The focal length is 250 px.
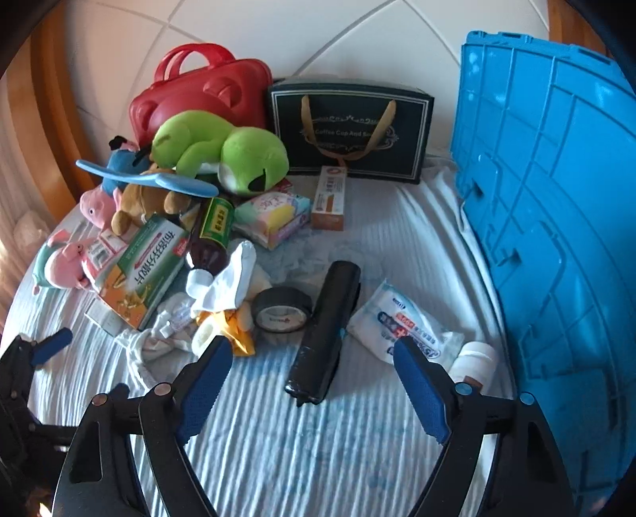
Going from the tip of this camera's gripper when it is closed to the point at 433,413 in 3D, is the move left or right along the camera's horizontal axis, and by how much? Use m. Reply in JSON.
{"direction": "right", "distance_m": 0.040}

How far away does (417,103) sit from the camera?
0.301 m

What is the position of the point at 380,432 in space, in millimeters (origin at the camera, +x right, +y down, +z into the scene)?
(59, 141, 176)

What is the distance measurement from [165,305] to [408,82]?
686 millimetres

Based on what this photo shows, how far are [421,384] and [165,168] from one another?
0.338 m

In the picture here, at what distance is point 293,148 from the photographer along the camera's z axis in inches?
15.84

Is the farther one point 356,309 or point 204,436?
point 356,309

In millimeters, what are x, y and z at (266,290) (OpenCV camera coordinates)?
(-41, 17, 218)

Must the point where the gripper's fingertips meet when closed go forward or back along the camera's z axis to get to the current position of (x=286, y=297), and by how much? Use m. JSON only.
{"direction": "forward", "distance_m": 0.087}

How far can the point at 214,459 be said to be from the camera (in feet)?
0.525

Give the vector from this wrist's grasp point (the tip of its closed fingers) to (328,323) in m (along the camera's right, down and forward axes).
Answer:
(0.014, 0.010, 0.090)

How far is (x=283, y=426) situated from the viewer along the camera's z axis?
184 mm

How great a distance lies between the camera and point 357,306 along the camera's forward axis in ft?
0.858

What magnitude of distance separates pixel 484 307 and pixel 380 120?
0.310 meters

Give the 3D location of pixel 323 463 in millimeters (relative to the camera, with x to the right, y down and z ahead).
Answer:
(9, 162, 161)

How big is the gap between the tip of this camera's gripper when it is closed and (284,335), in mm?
121

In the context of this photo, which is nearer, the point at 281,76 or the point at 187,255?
the point at 187,255

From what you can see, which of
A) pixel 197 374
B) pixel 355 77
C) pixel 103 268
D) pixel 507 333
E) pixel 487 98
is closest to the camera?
pixel 197 374

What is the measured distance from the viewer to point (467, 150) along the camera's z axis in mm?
238

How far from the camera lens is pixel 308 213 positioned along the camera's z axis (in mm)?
332

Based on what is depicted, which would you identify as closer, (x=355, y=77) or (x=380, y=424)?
(x=380, y=424)

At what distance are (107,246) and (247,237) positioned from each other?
0.717ft

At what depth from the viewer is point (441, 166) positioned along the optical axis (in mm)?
438

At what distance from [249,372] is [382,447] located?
143 mm

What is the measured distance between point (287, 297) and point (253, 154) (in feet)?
0.586

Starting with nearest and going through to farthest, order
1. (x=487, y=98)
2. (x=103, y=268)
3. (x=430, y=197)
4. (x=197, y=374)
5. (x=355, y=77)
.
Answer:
(x=197, y=374) → (x=487, y=98) → (x=103, y=268) → (x=430, y=197) → (x=355, y=77)

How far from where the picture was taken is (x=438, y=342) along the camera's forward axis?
212 millimetres
